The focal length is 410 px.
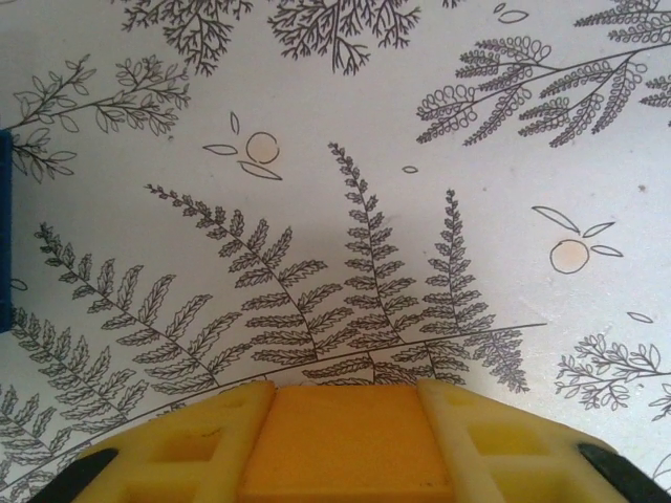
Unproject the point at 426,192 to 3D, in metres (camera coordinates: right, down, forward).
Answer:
(0.020, -0.013, 0.092)

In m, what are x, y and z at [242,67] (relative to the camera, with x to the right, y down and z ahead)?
(-0.022, -0.042, 0.091)

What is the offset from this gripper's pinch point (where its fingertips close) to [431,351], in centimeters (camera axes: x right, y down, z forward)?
(2.0, -1.1, 0.1)

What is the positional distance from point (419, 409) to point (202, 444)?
0.138ft

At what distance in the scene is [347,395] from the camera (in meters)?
0.091

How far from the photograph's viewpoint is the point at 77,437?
10.0 centimetres

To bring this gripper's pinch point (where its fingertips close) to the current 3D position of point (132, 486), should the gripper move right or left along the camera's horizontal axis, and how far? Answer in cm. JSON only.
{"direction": "left", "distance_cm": 3.2}

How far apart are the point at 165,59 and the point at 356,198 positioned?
54mm

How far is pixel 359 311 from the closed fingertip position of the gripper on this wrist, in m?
0.021

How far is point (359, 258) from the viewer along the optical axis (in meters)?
0.094

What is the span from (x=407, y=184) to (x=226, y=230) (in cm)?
4.2

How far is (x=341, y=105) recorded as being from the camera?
9.1cm

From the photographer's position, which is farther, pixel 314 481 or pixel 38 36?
pixel 38 36

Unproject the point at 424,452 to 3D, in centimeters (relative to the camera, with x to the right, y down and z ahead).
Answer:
(1.5, 3.5, 7.0)

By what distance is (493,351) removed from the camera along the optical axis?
94 millimetres

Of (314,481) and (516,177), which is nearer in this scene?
(314,481)

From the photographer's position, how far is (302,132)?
0.302 ft

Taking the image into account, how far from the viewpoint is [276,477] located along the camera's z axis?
0.214 feet

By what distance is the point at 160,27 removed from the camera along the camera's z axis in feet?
0.300

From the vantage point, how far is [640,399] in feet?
0.306

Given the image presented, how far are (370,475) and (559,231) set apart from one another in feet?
0.215

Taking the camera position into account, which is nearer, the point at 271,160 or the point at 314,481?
the point at 314,481

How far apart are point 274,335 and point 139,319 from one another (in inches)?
1.28
